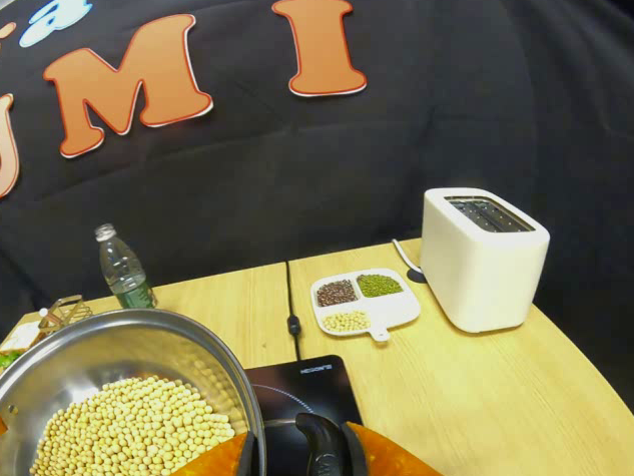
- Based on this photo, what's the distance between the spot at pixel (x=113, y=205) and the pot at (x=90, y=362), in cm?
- The distance of the spot at pixel (x=113, y=205) from the pot at (x=90, y=362) is about 53.3 cm.
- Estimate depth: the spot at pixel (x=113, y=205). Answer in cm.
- From where the picture was taken, the spot at pixel (x=113, y=205) is about 62.5 cm away.
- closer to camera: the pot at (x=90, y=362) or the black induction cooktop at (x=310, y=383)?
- From the camera's viewpoint, the closer of the pot at (x=90, y=362) and the black induction cooktop at (x=310, y=383) is the pot.
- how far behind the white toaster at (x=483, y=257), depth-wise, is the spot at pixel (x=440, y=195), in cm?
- How much farther the spot at pixel (x=440, y=195) is than the white toaster at (x=483, y=257) from the camera: 12.3 cm.
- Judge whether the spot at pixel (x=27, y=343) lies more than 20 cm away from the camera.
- Yes
